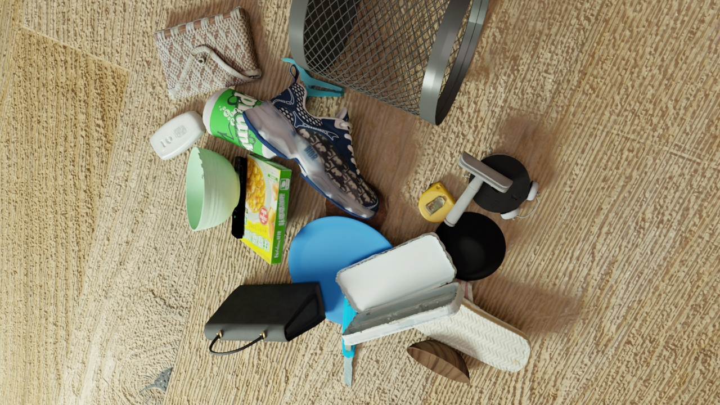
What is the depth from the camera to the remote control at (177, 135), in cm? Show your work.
Opposite edges: (154, 151), (201, 118)
True span across the line of sight ~ 10.8 cm
Apparent span = sqrt((201 - 154)**2 + (151 - 118)**2) = 57 px
Focal length ~ 520 px
Depth = focal length * true span / apparent span = 520 * 10.8 / 57 = 98.5 cm
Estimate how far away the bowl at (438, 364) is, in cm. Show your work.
Opposite edges: (406, 348), (469, 380)
True span across the line of sight ~ 12.3 cm
Apparent span = sqrt((469 - 406)**2 + (380 - 348)**2) = 71 px
Depth = focal length * true span / apparent span = 520 * 12.3 / 71 = 90.1 cm
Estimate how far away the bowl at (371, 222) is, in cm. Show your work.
Opposite edges: (324, 207), (387, 207)
True span across the line of sight ~ 11.1 cm
Apparent span = 387 - 324 = 63 px
Depth = focal length * true span / apparent span = 520 * 11.1 / 63 = 91.6 cm
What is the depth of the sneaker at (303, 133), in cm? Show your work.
Opposite edges: (250, 108), (375, 215)
True span across the line of sight ~ 26.4 cm
Apparent span = sqrt((375 - 250)**2 + (215 - 108)**2) = 165 px
Depth = focal length * true span / apparent span = 520 * 26.4 / 165 = 83.2 cm
